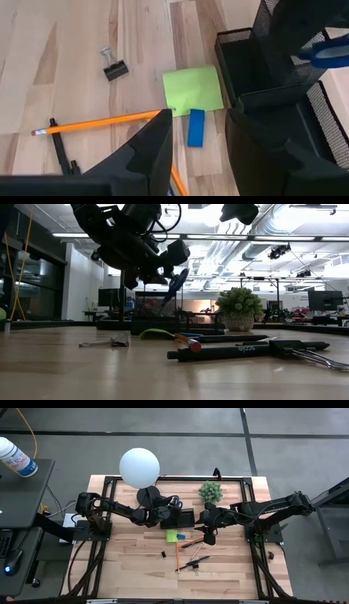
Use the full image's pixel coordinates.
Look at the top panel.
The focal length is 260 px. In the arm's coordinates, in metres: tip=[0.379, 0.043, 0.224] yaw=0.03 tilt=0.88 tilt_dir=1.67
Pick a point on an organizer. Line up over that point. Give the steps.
Organizer: at (293, 106)
Going straight down, the gripper lands at: (202, 186)
Offset right in the picture ≈ 0.126 m
Offset up in the picture ≈ 0.100 m
Picture right, in the arm's axes = (cos(yaw), sin(yaw)) = (cos(0.03), sin(0.03)) = (1.000, 0.030)
Picture up, in the arm's axes = (-sin(yaw), cos(yaw)) = (-0.030, 1.000)
Move = offset right × picture right + offset up × picture up = 0.126 × (1.000, 0.030) + 0.100 × (-0.030, 1.000) = (0.123, 0.104) m
Goal = tip + move = (0.379, 0.043) + (0.123, 0.104) = (0.502, 0.147) m
Distance to move = √(0.123² + 0.104²) = 0.161 m
Already lined up (within 0.02 m)? 0.161 ≥ 0.02, so no
